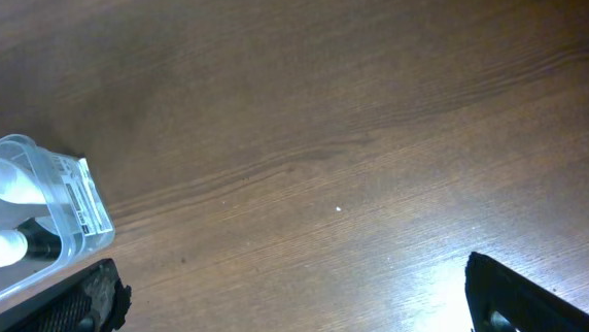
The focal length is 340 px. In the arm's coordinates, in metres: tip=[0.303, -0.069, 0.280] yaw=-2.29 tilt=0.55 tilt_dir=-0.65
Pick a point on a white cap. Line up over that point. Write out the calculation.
White cap: pixel (1, 247)
Where the gripper would land: (291, 217)
Offset right in the picture ~ -0.245 m
Offset up in the picture ~ -0.021 m
Picture right, in the arm's axes = (cos(yaw), sin(yaw)) = (cos(-2.29), sin(-2.29)) = (-0.659, -0.752)
Picture up, in the arm's axes = (-sin(yaw), cos(yaw)) = (0.752, -0.659)
Move = offset right * picture right + offset up * picture up = -0.245 * (-0.659, -0.752) + (-0.021) * (0.752, -0.659) = (0.146, 0.198) m
Goal = tip + move = (0.303, -0.069) + (0.146, 0.198) = (0.449, 0.129) m
Length of the move = sqrt(0.146**2 + 0.198**2) = 0.246 m
Lined up to begin with (within 0.02 m)? 0.246 >= 0.02, so no
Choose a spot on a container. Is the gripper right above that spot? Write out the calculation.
Container: pixel (72, 209)
Where the gripper would land: (291, 217)
Offset right in the picture ~ -0.216 m
Offset up in the picture ~ 0.010 m
Picture right, in the arm's axes = (cos(yaw), sin(yaw)) = (cos(-2.29), sin(-2.29)) = (-0.659, -0.752)
Picture up, in the arm's axes = (-sin(yaw), cos(yaw)) = (0.752, -0.659)
Move = offset right * picture right + offset up * picture up = -0.216 * (-0.659, -0.752) + 0.010 * (0.752, -0.659) = (0.150, 0.156) m
Goal = tip + move = (0.303, -0.069) + (0.150, 0.156) = (0.453, 0.087) m
Length of the move = sqrt(0.150**2 + 0.156**2) = 0.216 m
Lined up (within 0.02 m)? 0.216 >= 0.02, so no
